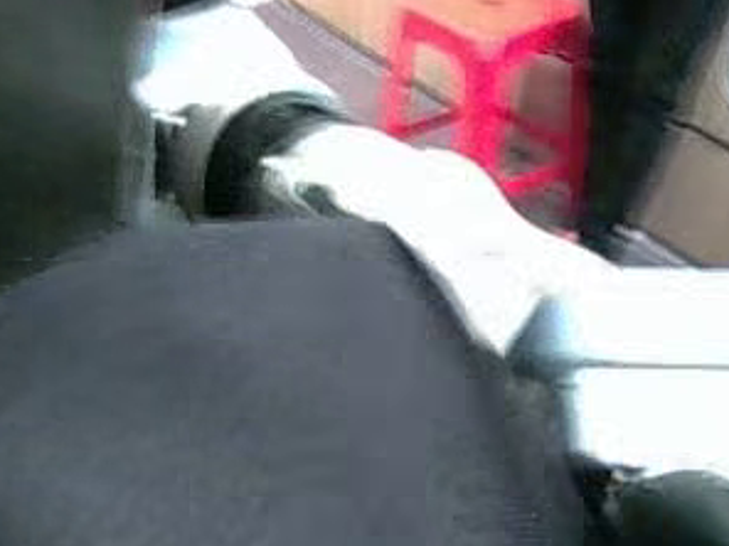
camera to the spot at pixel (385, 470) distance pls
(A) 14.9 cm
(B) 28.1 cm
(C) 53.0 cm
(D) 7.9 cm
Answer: D
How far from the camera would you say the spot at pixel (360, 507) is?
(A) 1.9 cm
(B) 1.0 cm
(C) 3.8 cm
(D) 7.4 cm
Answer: D
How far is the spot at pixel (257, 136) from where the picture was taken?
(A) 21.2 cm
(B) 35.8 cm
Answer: B
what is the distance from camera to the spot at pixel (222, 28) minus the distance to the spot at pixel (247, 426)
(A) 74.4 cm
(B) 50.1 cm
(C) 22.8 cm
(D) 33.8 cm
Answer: D
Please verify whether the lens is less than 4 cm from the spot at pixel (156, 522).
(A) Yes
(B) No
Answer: B
